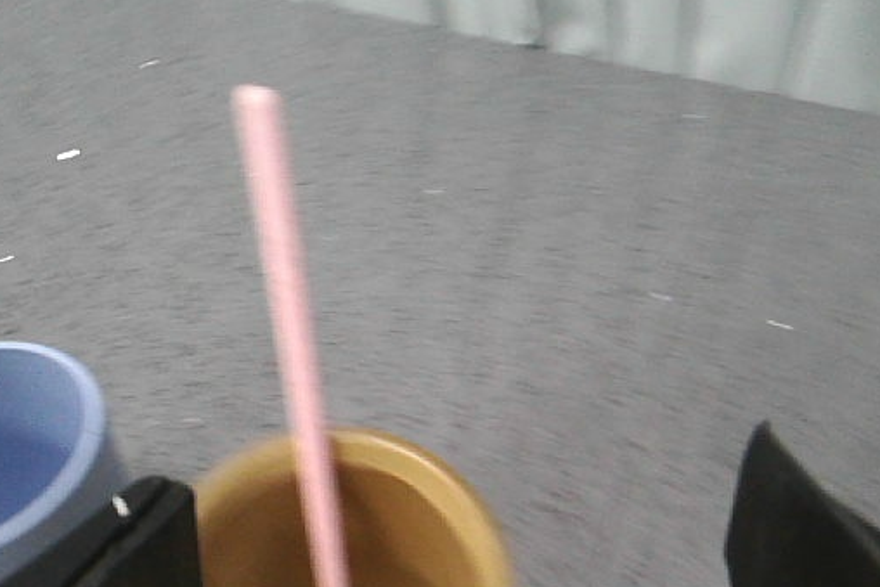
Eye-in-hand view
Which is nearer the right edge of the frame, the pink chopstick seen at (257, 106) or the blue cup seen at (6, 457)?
the pink chopstick
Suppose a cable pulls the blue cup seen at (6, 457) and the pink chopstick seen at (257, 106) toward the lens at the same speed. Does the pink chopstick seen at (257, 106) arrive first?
yes
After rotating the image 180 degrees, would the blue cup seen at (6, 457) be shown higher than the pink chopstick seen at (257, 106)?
yes
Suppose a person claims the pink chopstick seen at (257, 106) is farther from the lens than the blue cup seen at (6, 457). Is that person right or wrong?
wrong
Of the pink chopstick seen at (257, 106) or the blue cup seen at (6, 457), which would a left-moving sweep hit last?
the blue cup
